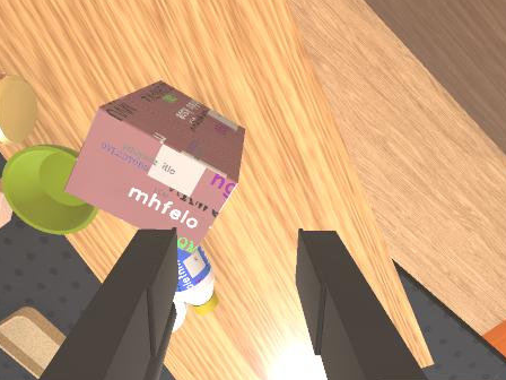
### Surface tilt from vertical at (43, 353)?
About 90°.

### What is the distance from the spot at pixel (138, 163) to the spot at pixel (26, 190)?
About 22.7 centimeters.

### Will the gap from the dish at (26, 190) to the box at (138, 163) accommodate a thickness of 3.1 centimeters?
Yes.

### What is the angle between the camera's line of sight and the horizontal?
About 66°.

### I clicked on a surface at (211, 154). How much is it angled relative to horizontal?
About 90°.

